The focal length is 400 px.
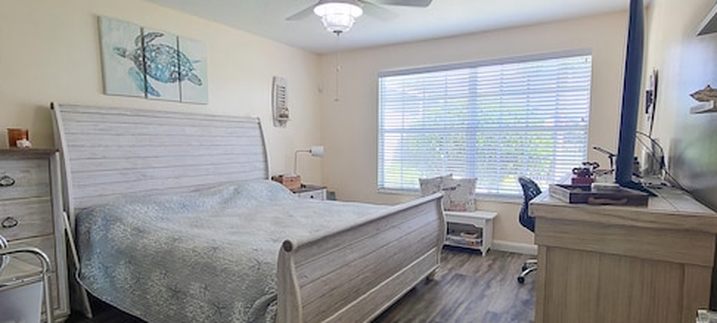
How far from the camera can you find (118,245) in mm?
2498

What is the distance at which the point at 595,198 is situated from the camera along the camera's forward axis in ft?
4.38

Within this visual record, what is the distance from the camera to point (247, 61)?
436 centimetres

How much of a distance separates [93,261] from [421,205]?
232 centimetres

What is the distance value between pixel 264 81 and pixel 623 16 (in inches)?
142

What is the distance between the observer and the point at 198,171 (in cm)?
365

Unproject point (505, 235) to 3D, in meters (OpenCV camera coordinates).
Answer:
(1.60, 0.81, 4.34)

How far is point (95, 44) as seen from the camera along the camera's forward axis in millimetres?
3114

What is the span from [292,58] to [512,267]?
3444 millimetres

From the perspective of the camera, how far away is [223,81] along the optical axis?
409cm

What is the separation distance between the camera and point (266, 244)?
225 centimetres

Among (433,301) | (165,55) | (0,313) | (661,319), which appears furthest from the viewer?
(165,55)

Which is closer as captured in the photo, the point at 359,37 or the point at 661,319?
the point at 661,319

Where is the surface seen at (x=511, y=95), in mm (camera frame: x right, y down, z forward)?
(1611, -694, 4284)

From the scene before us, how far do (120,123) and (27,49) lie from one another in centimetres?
72

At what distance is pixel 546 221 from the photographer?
1380mm

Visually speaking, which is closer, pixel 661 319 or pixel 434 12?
pixel 661 319

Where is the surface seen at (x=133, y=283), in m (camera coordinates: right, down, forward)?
(-1.35, 0.74, 2.36)

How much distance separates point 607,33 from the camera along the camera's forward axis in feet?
12.5

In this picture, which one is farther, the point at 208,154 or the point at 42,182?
the point at 208,154

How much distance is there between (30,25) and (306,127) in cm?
297

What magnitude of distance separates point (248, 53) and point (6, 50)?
2.11 m

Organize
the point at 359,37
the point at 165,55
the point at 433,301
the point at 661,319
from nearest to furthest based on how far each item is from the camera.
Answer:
1. the point at 661,319
2. the point at 433,301
3. the point at 165,55
4. the point at 359,37
